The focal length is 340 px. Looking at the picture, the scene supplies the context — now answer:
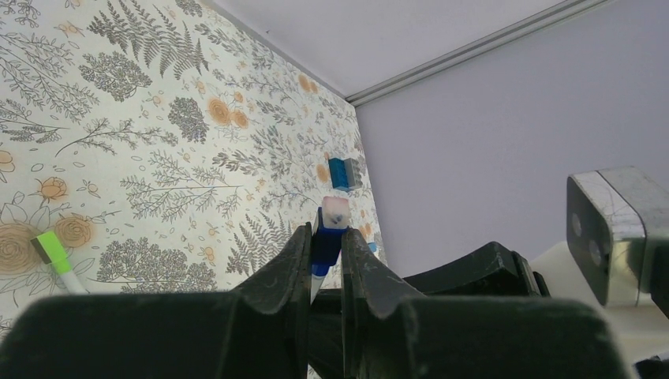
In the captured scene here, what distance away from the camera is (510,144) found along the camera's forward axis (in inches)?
30.31

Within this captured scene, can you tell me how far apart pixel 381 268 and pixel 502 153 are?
2.576ft

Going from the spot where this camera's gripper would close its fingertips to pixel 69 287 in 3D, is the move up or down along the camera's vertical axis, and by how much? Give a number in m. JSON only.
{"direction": "down", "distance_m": 0.056}

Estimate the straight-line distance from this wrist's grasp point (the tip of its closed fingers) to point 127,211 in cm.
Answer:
27.2

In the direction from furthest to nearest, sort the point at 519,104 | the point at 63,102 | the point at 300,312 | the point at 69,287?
the point at 519,104, the point at 63,102, the point at 69,287, the point at 300,312

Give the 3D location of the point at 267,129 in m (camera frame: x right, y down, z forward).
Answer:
(-0.114, -0.107, 0.569)

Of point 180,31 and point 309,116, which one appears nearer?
point 180,31

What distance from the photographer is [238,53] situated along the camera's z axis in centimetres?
55.6

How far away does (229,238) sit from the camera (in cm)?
43.4

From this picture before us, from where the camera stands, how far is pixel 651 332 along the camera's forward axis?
0.116 m

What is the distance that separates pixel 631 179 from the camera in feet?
0.414

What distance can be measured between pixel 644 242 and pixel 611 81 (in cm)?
78.5

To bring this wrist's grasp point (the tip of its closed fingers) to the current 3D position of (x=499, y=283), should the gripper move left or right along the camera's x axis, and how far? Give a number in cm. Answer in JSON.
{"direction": "right", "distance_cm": 7.6}

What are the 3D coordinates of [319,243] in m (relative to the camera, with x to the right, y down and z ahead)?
(-0.007, 0.020, 0.134)

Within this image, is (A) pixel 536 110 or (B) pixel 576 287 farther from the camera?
(A) pixel 536 110

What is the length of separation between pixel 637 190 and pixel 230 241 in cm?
40.2

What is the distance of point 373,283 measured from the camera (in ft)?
0.272

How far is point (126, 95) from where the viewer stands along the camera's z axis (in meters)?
0.362

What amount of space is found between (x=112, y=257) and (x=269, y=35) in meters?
0.511

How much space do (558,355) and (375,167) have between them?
908mm

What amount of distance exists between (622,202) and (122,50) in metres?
0.452

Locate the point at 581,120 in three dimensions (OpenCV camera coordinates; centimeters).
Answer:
(51.7, -15.3, 70.8)

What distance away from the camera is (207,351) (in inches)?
1.24

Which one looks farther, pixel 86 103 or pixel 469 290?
pixel 86 103

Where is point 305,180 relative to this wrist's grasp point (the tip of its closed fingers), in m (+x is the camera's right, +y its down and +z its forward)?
(-0.054, -0.042, 0.480)

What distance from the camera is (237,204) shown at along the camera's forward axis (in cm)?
46.3

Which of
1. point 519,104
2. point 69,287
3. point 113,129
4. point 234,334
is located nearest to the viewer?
point 234,334
